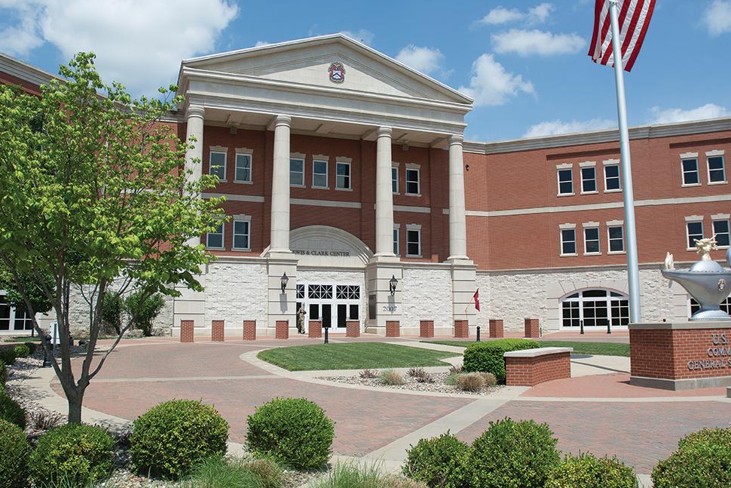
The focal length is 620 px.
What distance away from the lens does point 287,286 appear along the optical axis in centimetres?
3788

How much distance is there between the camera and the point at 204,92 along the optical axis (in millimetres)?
37815

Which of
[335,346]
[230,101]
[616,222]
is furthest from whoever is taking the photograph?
[616,222]

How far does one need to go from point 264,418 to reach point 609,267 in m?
41.1

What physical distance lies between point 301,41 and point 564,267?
2472 centimetres

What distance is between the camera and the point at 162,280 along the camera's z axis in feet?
27.7

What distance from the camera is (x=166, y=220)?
8165 millimetres

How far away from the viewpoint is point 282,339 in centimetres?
3402

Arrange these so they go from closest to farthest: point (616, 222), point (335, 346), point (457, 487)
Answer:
point (457, 487), point (335, 346), point (616, 222)

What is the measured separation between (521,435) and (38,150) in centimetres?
821

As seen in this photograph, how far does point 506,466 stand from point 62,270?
6.50 m

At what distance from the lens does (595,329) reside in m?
43.9

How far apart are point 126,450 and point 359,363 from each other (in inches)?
465

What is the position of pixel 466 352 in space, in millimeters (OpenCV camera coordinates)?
(2902, 3129, 17850)

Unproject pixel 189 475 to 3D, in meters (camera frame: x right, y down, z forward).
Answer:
(-2.14, 2.81, 7.51)

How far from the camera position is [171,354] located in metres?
23.6

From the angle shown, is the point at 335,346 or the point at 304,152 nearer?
the point at 335,346

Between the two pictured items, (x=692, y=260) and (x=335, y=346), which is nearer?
(x=335, y=346)

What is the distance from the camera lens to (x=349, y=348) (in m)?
25.1

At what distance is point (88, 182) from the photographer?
8.61m

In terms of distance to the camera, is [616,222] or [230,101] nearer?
[230,101]

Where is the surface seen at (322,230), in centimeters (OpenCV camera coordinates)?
(-301, -96, 4346)

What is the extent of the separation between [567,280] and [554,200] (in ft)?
20.5
